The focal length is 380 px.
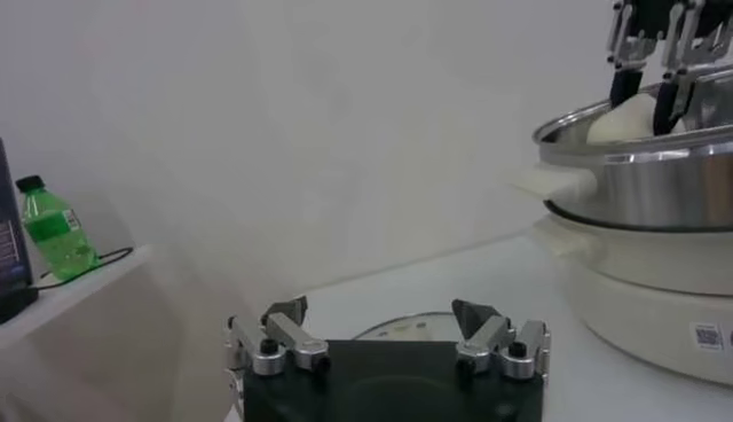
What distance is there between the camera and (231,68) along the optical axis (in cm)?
66.6

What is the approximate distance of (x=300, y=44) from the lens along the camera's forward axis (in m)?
0.64

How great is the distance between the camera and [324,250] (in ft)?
2.47

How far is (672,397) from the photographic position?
32.0cm

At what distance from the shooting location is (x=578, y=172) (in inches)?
12.82

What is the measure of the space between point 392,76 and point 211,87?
1.078ft

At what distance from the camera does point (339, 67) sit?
646mm

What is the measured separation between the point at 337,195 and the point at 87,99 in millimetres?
512

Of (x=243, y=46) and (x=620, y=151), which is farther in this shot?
(x=243, y=46)

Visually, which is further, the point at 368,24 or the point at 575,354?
the point at 368,24

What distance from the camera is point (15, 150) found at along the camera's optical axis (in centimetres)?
75.9

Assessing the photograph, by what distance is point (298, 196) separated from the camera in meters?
0.73

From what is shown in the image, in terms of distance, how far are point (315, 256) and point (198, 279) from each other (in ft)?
0.88

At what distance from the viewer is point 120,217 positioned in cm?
77.9

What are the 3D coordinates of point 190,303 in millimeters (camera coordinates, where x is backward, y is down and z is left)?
(-824, 199, 391)

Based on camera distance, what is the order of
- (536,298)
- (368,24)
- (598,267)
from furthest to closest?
(368,24)
(536,298)
(598,267)

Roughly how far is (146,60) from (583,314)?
2.614ft

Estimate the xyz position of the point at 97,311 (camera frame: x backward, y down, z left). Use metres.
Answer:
(-0.856, 0.226, 0.621)

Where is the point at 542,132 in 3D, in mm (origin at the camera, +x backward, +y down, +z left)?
(-418, -89, -194)

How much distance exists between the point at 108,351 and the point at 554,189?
1025 mm

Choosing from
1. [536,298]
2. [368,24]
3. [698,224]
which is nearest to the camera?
[698,224]

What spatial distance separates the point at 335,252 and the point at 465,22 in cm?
47.0

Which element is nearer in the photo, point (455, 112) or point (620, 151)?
point (620, 151)
